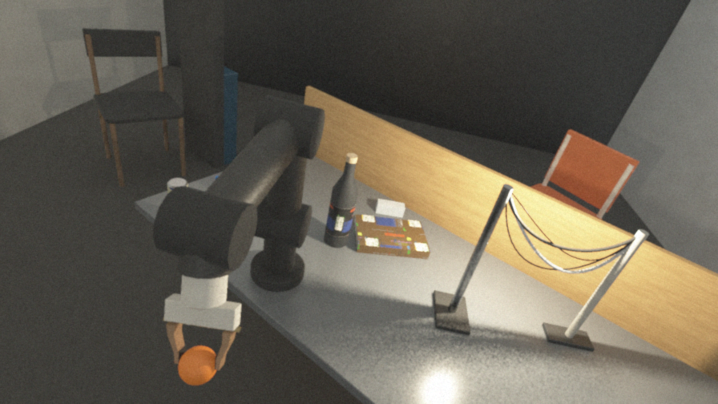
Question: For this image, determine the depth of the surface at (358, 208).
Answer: about 1.44 m

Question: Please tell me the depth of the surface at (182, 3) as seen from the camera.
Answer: about 2.48 m

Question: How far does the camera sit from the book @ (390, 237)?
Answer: about 1.27 m

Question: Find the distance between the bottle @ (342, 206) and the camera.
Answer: about 1.15 m

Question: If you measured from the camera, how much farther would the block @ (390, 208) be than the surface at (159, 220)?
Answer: about 0.82 m

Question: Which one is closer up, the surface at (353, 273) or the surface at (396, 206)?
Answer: the surface at (353, 273)

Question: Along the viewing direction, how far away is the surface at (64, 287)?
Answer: about 1.86 m

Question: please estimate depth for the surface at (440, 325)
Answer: about 1.03 m

